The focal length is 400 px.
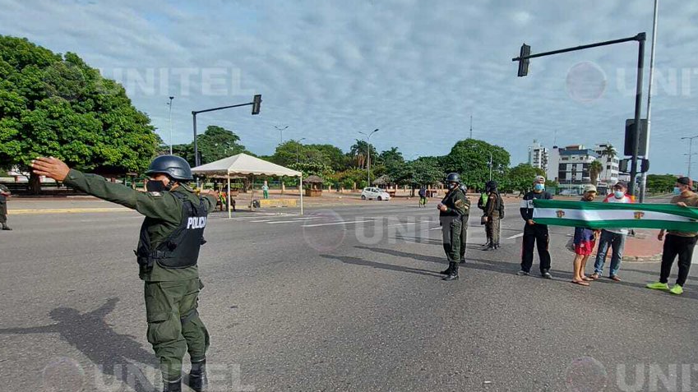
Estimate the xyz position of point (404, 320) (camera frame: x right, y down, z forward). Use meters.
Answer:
(0.64, 1.41, 4.42)

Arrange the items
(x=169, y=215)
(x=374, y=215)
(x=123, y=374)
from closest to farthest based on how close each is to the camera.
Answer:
(x=169, y=215)
(x=123, y=374)
(x=374, y=215)

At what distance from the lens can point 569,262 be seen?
7.78 m

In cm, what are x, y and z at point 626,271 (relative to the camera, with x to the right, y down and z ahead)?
(519, 141, 694)

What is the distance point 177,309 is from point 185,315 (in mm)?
98

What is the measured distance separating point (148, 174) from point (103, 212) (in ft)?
66.0

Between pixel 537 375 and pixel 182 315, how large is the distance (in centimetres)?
272

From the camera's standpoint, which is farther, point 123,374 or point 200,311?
point 200,311

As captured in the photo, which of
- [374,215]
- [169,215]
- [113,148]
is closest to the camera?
[169,215]

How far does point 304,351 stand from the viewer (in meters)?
3.65

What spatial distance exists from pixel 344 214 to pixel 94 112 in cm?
2086

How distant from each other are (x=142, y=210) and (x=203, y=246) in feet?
23.9

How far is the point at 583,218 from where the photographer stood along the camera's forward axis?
20.2 feet

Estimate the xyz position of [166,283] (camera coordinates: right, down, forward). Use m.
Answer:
(-1.17, 0.58, 2.77)

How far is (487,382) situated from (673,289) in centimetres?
437

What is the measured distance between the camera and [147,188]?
2783mm

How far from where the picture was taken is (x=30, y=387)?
307cm

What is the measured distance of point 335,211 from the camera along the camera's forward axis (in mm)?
23737

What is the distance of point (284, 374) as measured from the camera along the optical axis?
3.21 metres

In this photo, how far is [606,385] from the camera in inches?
112

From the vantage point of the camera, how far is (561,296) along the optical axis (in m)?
5.30

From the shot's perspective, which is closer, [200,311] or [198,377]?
[198,377]

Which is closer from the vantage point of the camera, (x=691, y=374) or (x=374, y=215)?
(x=691, y=374)
